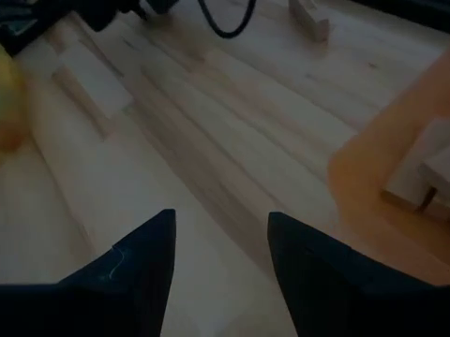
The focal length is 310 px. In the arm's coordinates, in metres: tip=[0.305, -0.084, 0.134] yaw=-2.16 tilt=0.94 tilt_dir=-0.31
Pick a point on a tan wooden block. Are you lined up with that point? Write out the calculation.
Tan wooden block: at (407, 186)
Spot straight below the gripper: (280, 286)
Offset right in the image ≈ 0.098 m
Offset up in the image ≈ 0.058 m
Image right, in the arm's axes = (cos(yaw), sin(yaw)) = (cos(-2.16), sin(-2.16)) = (-0.556, -0.831)
Image up, in the arm's axes = (-sin(yaw), cos(yaw)) = (0.831, -0.556)
Move = offset right × image right + offset up × image up = 0.098 × (-0.556, -0.831) + 0.058 × (0.831, -0.556) = (-0.006, -0.114) m
New position = tip + move = (0.305, -0.084) + (-0.006, -0.114) = (0.299, -0.198) m
Length of the move = √((-0.006)² + (-0.114)²) = 0.114 m
Lined up (within 0.02 m)? 0.114 ≥ 0.02, so no
